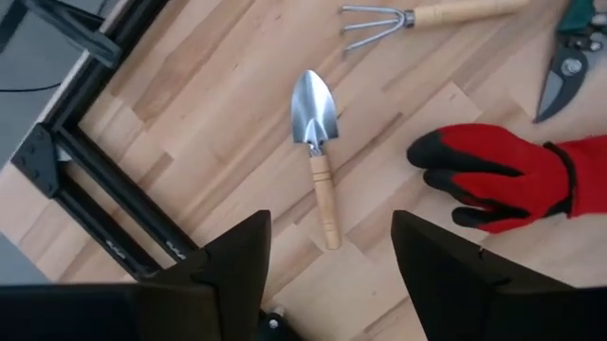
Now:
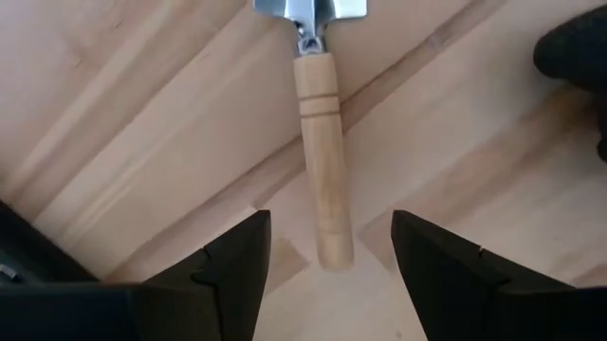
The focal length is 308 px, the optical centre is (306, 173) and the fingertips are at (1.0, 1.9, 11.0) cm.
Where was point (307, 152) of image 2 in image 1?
[317, 196]
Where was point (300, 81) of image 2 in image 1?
[312, 167]
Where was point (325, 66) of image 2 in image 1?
[322, 161]
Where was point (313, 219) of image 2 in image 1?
[320, 226]
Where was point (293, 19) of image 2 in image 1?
[308, 141]
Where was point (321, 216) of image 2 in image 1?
[324, 223]
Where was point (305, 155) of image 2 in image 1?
[317, 197]
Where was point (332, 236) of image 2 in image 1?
[329, 232]
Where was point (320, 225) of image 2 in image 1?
[324, 228]
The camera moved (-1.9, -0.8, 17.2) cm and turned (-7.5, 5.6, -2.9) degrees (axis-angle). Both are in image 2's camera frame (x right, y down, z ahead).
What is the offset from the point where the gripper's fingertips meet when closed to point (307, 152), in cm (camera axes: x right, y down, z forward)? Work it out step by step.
Same point in image 1: (317, 196)
Lens distortion: small
Corrected for the turn = (317, 196) rotated by (7.5, -5.6, 2.9) degrees = (287, 155)
Parallax in x = 287 - 307 = -20 px
Pixels from centre = 287 - 306 = -19 px
Depth = (focal length * move right - pixels from centre * move ahead) / parallax = (308 * (-1.9) - (-19) * 17.2) / (-20) = (-585.2 - (-326.8)) / (-20) = -258.4 / (-20) = 12.9 cm
Right of the camera = (x - centre x) * depth / focal length = (307 - 306) * 12.9 / 308 = 0.0 cm
Down from the camera = (y - centre y) * depth / focal length = (152 - 173) * 12.9 / 308 = -0.9 cm
From the fingertips = (right, down, depth) - fingertips = (0.0, -0.9, 12.9) - (1.0, 1.9, 11.0) = (-1.0, -2.8, 1.9) cm
Is that point where the fingertips would close? no
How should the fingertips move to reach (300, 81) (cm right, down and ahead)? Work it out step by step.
Same point in image 1: (312, 167)
Lens distortion: small
Corrected for the turn = (312, 167) rotated by (7.5, -5.6, 2.9) degrees = (283, 126)
Parallax in y = 126 - 81 = 45 px
Pixels from centre = 126 - 173 = -47 px
Depth = (focal length * move down - pixels from centre * move ahead) / parallax = (308 * (-0.8) - (-47) * 17.2) / 45 = (-246.4 - (-808.4)) / 45 = 562 / 45 = 12.5 cm
Right of the camera = (x - centre x) * depth / focal length = (300 - 306) * 12.5 / 308 = -0.2 cm
Down from the camera = (y - centre y) * depth / focal length = (81 - 173) * 12.5 / 308 = -3.7 cm
From the fingertips = (right, down, depth) - fingertips = (-0.2, -3.7, 12.5) - (1.0, 1.9, 11.0) = (-1.2, -5.6, 1.5) cm
Is that point where the fingertips would close? no
